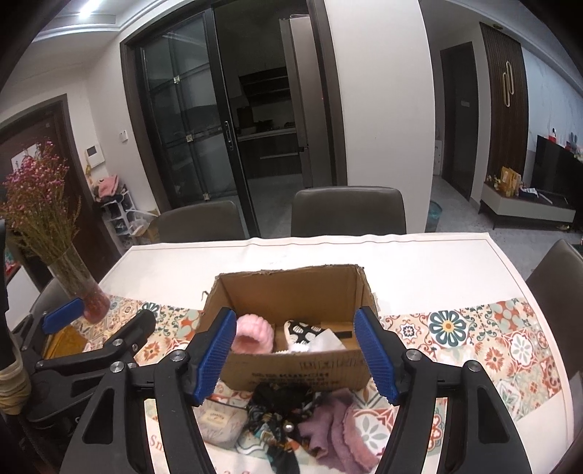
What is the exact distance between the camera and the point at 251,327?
34.1cm

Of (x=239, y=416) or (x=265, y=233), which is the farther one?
(x=265, y=233)

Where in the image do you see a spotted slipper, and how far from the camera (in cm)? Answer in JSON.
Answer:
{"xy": [302, 329], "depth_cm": 37.6}

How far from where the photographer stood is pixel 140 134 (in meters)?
1.323

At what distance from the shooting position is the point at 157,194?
5.416 feet

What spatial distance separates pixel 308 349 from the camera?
326 mm

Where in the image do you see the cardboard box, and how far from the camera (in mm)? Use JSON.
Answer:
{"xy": [292, 368], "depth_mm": 248}

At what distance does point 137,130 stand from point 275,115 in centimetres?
242.7

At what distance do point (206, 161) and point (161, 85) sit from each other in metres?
0.790

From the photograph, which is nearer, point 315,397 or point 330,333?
point 315,397

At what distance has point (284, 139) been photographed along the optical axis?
3090 millimetres

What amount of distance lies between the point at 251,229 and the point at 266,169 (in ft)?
6.329

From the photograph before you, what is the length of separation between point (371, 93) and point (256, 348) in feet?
4.471

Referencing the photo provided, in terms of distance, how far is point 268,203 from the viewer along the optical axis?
2767 mm

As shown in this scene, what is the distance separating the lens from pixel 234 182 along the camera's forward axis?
1.633 m

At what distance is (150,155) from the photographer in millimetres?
1468

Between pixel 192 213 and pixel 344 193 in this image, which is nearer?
pixel 344 193

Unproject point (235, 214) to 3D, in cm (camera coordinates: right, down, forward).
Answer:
(-20.4, -12.6, 74.6)

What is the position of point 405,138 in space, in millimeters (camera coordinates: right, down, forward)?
(685, -695, 1142)
